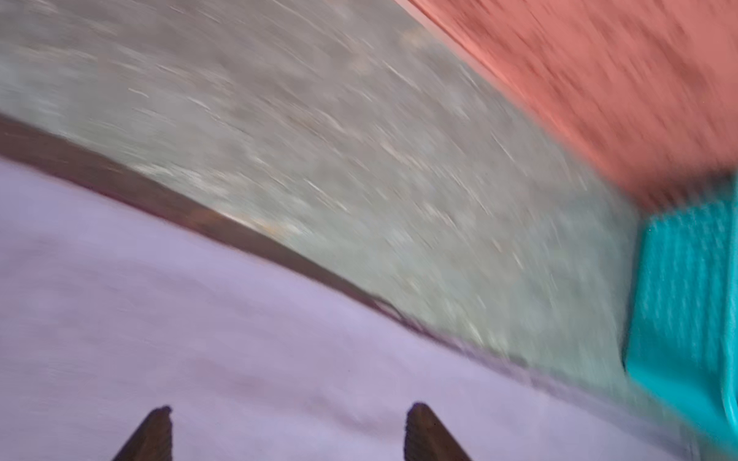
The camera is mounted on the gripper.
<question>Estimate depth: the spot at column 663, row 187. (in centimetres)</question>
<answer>60.8 cm or so.</answer>
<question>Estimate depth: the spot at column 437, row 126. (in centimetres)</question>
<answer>42.3 cm or so.</answer>
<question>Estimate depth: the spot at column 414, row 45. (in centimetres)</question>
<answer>41.5 cm or so.</answer>
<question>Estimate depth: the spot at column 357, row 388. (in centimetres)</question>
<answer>34.2 cm or so.</answer>
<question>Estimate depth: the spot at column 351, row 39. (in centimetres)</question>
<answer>37.0 cm or so.</answer>
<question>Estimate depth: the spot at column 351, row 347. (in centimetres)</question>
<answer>34.2 cm or so.</answer>
